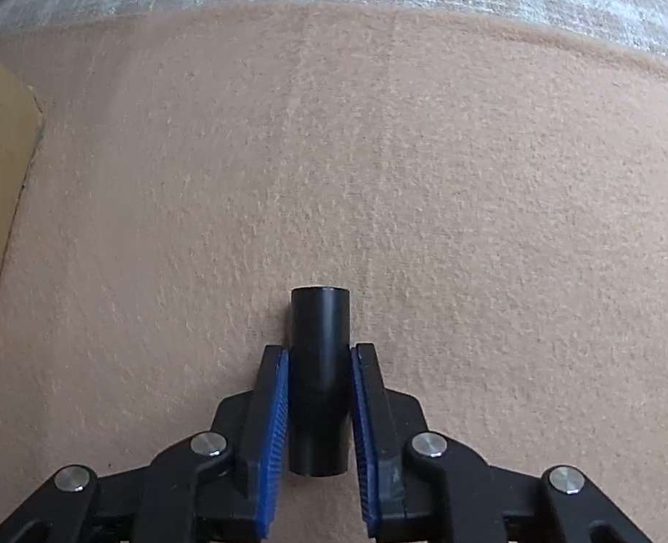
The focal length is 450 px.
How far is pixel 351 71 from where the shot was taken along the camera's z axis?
146 mm

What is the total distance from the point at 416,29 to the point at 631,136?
0.090m

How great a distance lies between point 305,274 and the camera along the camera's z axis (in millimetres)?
135

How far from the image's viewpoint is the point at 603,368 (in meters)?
0.122

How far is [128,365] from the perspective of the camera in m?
0.135

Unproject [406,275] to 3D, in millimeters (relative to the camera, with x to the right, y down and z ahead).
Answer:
(22, 1, 132)

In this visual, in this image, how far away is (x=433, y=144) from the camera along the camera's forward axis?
5.47 inches

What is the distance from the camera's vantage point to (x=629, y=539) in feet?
0.171

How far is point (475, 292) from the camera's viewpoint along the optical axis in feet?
0.425

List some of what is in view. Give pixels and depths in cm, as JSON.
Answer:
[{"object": "black tube", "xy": [320, 364], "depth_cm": 11.4}]

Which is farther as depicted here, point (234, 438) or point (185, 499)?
point (234, 438)

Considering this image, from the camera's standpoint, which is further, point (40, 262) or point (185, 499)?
point (40, 262)

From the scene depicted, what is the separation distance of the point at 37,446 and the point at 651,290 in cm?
22.5

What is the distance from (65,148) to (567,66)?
0.655ft

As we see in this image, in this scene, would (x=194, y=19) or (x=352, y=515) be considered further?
(x=194, y=19)

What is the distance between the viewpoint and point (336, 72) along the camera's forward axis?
147mm

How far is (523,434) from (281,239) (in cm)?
9.6

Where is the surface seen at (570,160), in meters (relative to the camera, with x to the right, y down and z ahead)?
(0.081, -0.037, 0.134)
